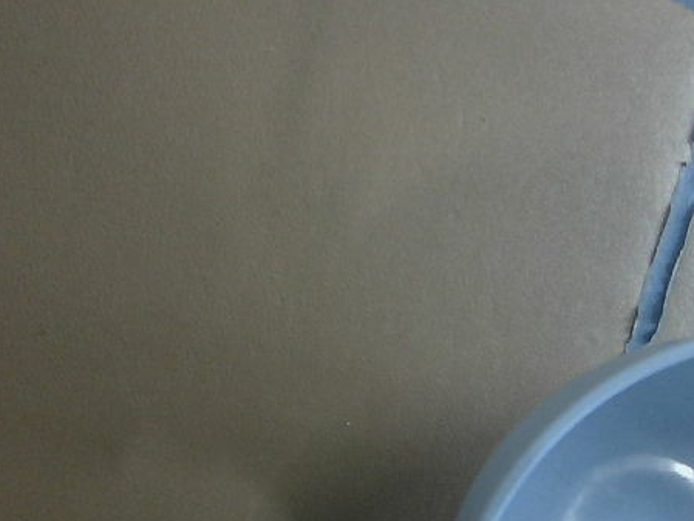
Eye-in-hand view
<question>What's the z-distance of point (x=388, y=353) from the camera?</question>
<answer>Around 192 millimetres</answer>
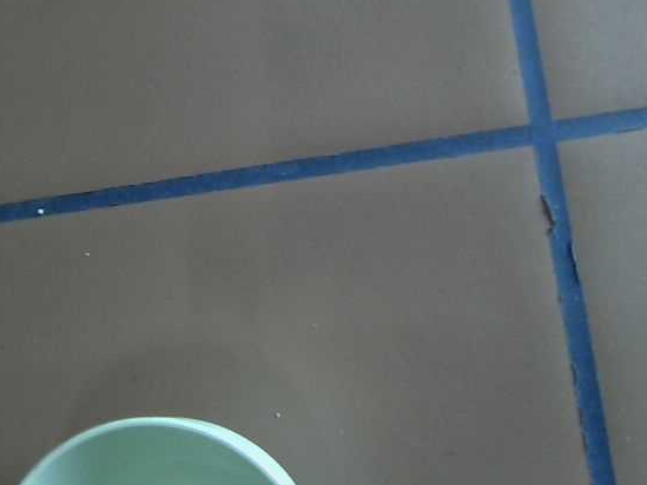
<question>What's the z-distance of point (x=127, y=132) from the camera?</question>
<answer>Around 280 millimetres</answer>
